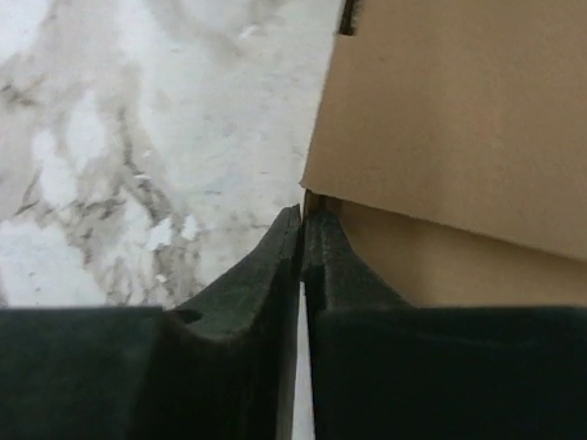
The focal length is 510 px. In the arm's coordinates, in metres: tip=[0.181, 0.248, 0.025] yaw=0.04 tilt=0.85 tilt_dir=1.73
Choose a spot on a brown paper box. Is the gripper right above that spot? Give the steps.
Brown paper box: pixel (531, 89)
Going straight down, the gripper lands at: (312, 210)
Offset right in the image ≈ 0.057 m
Offset up in the image ≈ 0.035 m
Image right, in the arm's axes = (cos(yaw), sin(yaw)) = (cos(0.04), sin(0.04)) = (0.999, 0.040)
Image up, in the arm's axes = (-sin(yaw), cos(yaw)) = (-0.040, 0.999)
Move = offset right × image right + offset up × image up = 0.057 × (0.999, 0.040) + 0.035 × (-0.040, 0.999) = (0.056, 0.037) m
New position = tip + move = (0.181, 0.248) + (0.056, 0.037) = (0.237, 0.285) m
Length of the move = √(0.056² + 0.037²) = 0.067 m
Lined up (within 0.02 m)? 0.067 ≥ 0.02, so no
